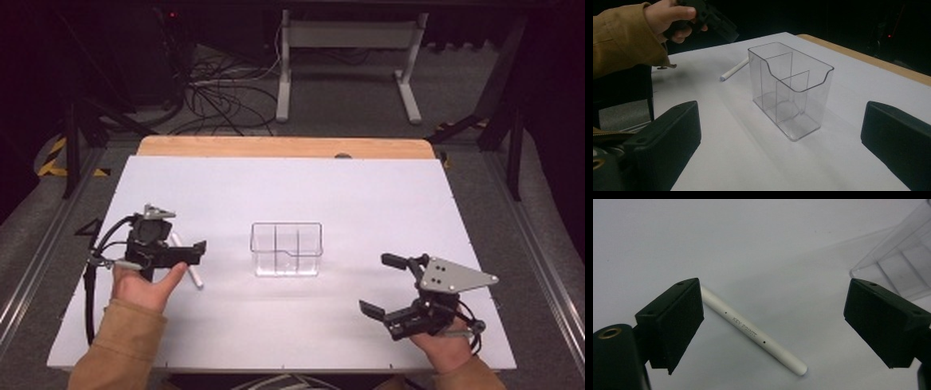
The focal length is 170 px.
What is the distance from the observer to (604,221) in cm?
22.6

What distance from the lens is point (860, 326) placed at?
0.291ft

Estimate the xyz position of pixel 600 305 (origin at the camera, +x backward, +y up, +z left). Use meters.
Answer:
(-0.186, -0.012, 0.176)

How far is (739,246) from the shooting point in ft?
0.732

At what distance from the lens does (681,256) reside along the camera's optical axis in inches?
8.38

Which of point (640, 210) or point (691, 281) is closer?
point (691, 281)

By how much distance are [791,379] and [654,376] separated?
0.131 metres

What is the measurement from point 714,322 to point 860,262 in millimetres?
196

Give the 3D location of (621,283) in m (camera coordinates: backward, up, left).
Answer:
(-0.197, 0.013, 0.161)

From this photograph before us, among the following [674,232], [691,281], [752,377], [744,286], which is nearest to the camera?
[691,281]

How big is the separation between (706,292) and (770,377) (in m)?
0.111

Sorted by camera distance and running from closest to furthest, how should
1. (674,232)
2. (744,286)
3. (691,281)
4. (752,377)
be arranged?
(691,281), (752,377), (744,286), (674,232)

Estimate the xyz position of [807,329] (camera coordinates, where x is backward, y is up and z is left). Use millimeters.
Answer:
(-188, -38, -50)

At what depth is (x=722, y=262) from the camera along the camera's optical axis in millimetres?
213

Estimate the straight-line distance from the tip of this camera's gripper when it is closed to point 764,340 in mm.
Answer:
82

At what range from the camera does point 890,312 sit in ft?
0.233

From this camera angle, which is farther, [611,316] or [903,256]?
[903,256]

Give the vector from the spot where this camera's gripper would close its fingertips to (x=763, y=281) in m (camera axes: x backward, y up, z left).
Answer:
(-0.099, 0.011, 0.003)

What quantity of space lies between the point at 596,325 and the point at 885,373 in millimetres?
302

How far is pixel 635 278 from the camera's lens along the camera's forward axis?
0.200m

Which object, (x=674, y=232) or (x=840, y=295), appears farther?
(x=674, y=232)

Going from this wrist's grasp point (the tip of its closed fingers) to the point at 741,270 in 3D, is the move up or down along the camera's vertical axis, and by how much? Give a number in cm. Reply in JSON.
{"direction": "up", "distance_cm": 2.5}

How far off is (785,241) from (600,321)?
22.9 cm

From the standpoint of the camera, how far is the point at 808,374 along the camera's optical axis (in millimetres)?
171

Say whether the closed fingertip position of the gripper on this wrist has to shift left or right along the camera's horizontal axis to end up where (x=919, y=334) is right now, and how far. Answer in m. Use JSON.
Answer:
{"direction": "right", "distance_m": 0.055}

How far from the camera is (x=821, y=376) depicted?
171mm

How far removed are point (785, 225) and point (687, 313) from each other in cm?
20.0
